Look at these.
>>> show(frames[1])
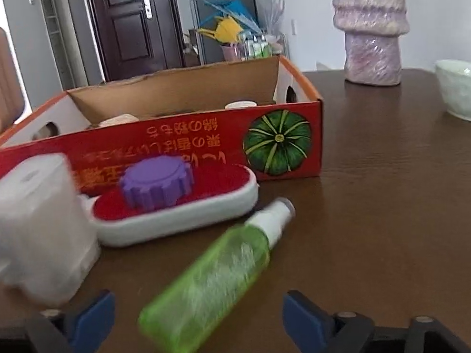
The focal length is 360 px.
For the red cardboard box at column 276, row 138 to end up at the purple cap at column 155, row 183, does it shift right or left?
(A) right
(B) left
(B) left
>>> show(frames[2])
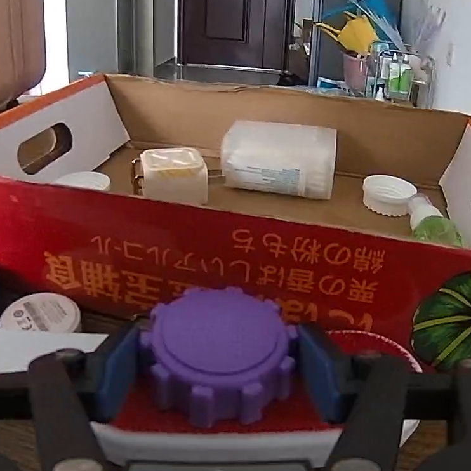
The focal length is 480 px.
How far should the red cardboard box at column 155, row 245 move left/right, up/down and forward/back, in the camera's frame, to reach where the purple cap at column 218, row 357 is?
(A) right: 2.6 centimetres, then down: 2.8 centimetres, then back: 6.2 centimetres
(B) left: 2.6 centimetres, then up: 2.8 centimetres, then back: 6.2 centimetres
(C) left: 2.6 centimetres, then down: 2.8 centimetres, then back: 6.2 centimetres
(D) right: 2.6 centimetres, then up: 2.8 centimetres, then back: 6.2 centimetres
(A) right: 2.6 centimetres, then down: 2.8 centimetres, then back: 6.2 centimetres
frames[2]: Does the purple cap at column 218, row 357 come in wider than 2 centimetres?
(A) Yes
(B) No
(A) Yes
